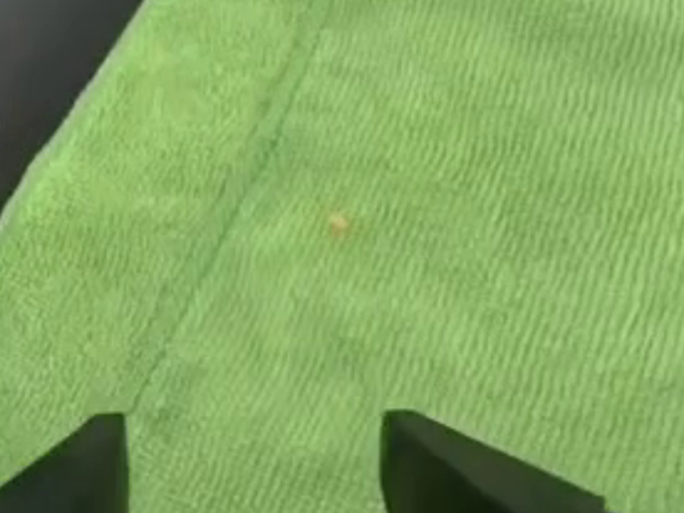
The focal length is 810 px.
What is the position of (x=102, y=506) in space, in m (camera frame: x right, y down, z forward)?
(-0.026, 0.028, 0.084)

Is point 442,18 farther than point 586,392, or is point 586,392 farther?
point 442,18

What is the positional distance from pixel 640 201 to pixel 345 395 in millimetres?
79

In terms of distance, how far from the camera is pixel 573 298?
184mm

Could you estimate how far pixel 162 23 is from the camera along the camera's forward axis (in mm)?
226

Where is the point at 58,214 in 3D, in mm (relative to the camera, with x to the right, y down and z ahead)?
(-72, -11, 198)

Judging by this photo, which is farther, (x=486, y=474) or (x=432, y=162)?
(x=432, y=162)

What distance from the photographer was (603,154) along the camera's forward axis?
202mm

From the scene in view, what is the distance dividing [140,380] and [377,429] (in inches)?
2.11

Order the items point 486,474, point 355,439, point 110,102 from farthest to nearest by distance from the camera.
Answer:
point 110,102 > point 355,439 > point 486,474

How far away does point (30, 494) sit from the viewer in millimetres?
72

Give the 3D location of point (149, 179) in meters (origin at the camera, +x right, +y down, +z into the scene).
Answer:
(-0.049, -0.020, 0.202)

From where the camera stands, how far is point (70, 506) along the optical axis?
7.1cm

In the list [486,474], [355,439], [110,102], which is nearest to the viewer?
[486,474]

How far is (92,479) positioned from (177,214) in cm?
12.4

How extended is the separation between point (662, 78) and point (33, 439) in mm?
170

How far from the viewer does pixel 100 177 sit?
0.665 feet

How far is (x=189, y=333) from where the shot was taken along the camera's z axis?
0.182 meters

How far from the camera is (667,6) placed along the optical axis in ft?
0.726

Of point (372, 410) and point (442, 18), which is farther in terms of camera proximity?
point (442, 18)

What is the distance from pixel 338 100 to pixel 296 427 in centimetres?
8.7

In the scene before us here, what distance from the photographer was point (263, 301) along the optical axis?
18.5 cm
